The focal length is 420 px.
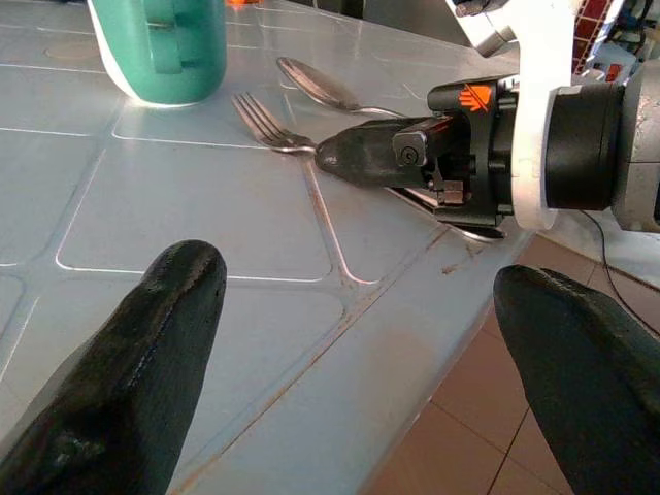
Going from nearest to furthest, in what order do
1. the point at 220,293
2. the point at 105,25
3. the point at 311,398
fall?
the point at 220,293 → the point at 311,398 → the point at 105,25

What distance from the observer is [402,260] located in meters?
0.18

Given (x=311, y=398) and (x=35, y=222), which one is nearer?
(x=311, y=398)

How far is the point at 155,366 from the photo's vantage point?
0.06m

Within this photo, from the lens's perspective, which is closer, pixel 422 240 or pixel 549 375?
pixel 549 375

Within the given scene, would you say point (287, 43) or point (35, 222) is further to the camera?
point (287, 43)

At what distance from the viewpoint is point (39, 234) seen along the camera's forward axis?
17.0 centimetres

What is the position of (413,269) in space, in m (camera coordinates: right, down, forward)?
(0.033, 0.009, 0.174)

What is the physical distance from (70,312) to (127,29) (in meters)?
0.16

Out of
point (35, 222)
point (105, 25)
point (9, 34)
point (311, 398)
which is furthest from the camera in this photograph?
point (9, 34)

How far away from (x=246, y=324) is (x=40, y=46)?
1.196 ft

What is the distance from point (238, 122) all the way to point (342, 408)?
202 mm

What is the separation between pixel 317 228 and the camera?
0.19 m

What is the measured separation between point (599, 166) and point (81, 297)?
184mm

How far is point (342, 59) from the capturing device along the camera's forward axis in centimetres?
41.7

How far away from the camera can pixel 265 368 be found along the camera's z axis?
0.13 meters

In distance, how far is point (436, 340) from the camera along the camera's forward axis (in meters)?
0.15

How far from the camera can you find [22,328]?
13.4 cm

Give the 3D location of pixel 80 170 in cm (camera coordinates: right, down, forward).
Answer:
(-12.8, -3.8, 20.9)

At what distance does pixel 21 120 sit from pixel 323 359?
0.24 metres

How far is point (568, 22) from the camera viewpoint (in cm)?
14.5

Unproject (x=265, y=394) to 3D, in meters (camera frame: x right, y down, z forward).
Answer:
(-0.021, 0.044, 0.125)

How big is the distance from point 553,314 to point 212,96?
0.28 meters
